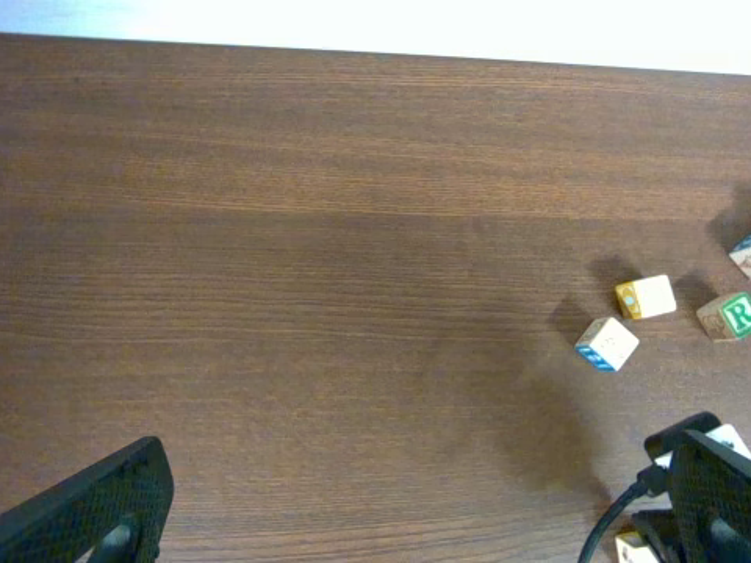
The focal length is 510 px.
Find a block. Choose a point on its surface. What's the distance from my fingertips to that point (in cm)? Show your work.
Where the fingertips would meet: at (418, 462), depth: about 9.5 cm
Block: at (607, 343), depth: about 39.3 cm
Forward = object depth - fingertip depth = 39.3 - 9.5 = 29.8 cm
Right of the fingertips: about 14.4 cm
Down from the fingertips: about 1.3 cm
Straight-line distance = sqrt(forward^2 + right^2 + down^2) = sqrt(29.8^2 + 14.4^2 + 1.3^2) = 33.1 cm
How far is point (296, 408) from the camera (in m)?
0.390
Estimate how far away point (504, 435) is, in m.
0.404
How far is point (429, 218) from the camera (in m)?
0.429
